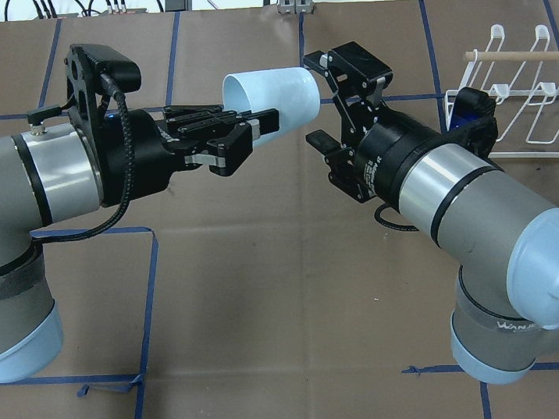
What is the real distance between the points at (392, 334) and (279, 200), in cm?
28.2
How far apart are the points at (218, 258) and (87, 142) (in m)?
0.46
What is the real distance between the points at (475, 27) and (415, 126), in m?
0.69
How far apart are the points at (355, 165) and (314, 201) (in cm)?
41.7
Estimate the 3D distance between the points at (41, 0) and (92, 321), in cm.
75.3
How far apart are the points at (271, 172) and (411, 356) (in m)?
0.38
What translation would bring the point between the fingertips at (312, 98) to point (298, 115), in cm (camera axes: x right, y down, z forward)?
-1.5, 1.9, -0.9
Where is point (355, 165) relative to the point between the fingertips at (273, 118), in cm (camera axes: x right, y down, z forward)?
7.5, 5.3, -6.1
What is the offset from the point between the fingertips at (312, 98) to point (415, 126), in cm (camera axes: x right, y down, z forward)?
8.3, 5.1, -11.2
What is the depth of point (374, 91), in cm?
47.2
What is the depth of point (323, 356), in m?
0.80
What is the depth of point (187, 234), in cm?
88.9
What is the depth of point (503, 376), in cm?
47.6
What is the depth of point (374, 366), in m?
0.79
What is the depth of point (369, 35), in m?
1.04
